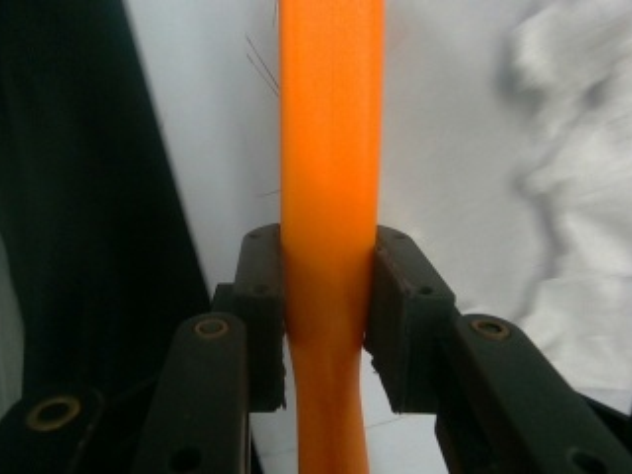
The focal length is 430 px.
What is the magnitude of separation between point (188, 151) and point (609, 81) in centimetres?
17.9

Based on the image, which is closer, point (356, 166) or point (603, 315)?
point (356, 166)

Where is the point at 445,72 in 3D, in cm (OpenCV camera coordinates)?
(5.5, -7.0, 18.6)

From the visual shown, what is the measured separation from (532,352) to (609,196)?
14.4 cm

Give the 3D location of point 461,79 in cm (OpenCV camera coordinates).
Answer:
(6.1, -6.6, 18.6)

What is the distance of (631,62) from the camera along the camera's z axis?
0.602 ft

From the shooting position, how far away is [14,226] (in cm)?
24.6

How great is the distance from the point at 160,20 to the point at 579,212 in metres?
0.20

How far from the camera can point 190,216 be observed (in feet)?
0.62

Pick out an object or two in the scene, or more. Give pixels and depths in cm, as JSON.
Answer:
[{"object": "brush handle", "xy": [328, 119], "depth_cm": 8.7}]

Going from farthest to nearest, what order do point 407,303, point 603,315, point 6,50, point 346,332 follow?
point 6,50, point 603,315, point 346,332, point 407,303

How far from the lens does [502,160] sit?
18.3 centimetres

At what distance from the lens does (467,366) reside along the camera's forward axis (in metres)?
0.07

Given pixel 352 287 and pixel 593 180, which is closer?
pixel 352 287

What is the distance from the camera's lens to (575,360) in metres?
0.17

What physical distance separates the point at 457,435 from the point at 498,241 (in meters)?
0.12

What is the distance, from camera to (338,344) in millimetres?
96

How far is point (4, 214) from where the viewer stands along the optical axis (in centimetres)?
25.0
